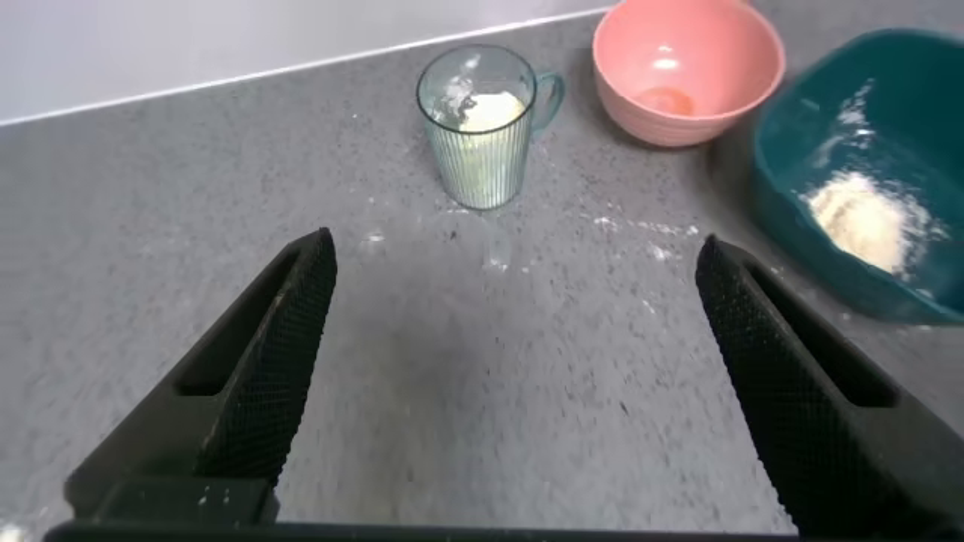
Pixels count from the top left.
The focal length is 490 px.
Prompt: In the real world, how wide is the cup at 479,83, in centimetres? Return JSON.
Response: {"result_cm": 8.8}

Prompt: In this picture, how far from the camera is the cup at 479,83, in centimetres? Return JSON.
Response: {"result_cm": 37.2}

